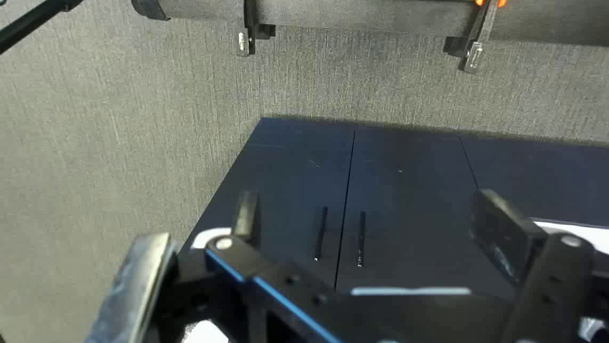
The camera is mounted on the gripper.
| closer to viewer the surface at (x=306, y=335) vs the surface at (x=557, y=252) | the surface at (x=306, y=335) |
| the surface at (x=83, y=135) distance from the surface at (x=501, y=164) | 152 centimetres |
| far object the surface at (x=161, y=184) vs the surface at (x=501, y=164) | the surface at (x=161, y=184) |
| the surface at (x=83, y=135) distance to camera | 157 centimetres |
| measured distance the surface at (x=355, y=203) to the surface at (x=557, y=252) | 78 centimetres |
